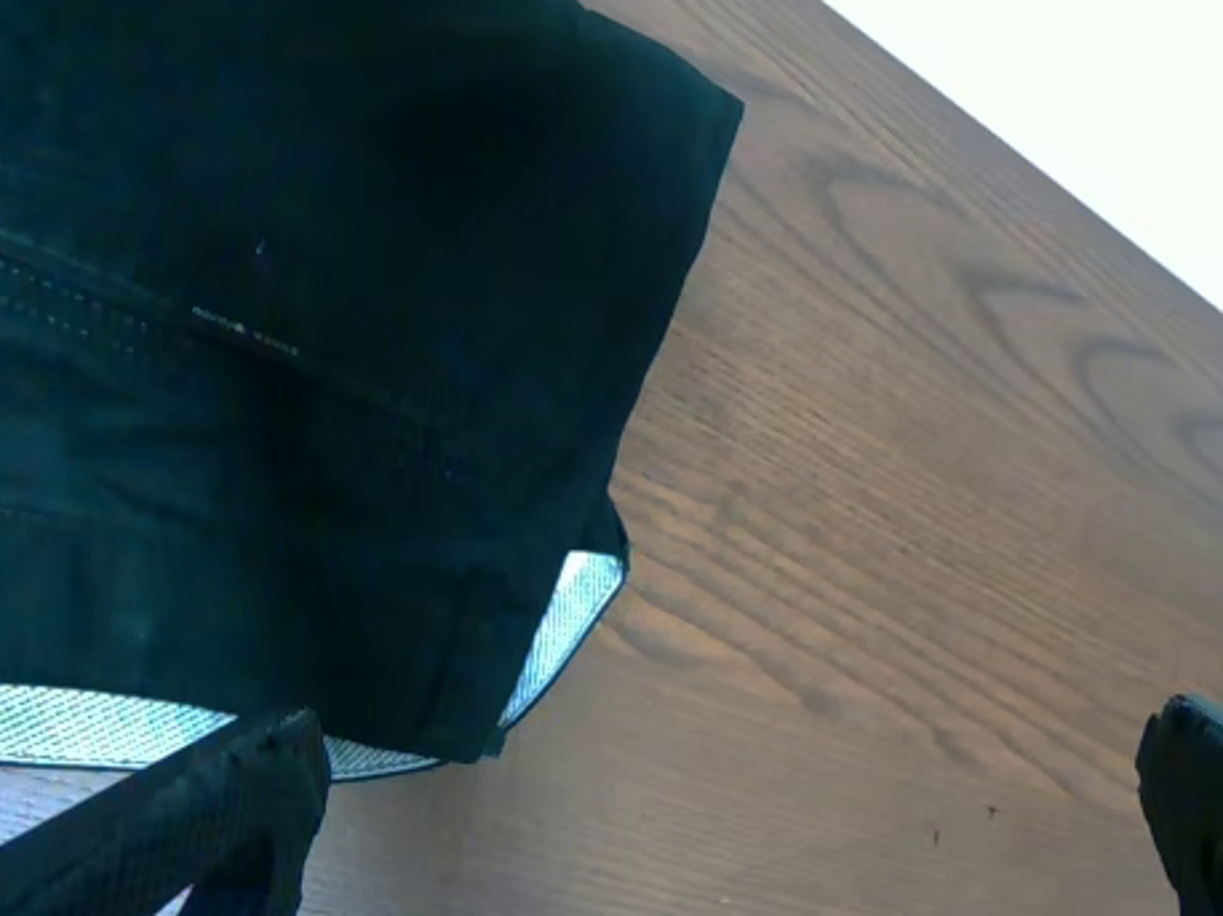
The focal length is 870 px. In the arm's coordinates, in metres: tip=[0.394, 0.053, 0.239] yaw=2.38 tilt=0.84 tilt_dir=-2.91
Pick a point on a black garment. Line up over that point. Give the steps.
Black garment: pixel (295, 193)
Going straight down, the gripper lands at: (400, 665)
Offset right in the picture ~ -0.043 m
Offset up in the picture ~ 0.128 m
Picture right, in the arm's axes = (cos(yaw), sin(yaw)) = (cos(2.38), sin(2.38)) = (-0.724, 0.690)
Picture up, in the arm's axes = (-sin(yaw), cos(yaw)) = (-0.690, -0.724)
Move = offset right * picture right + offset up * picture up = -0.043 * (-0.724, 0.690) + 0.128 * (-0.690, -0.724) = (-0.057, -0.122) m
Target = tip + move = (0.394, 0.053) + (-0.057, -0.122) = (0.337, -0.069) m
Distance to move = sqrt((-0.057)**2 + (-0.122)**2) = 0.135 m
Lined up to begin with (within 0.02 m)? 0.135 >= 0.02, so no
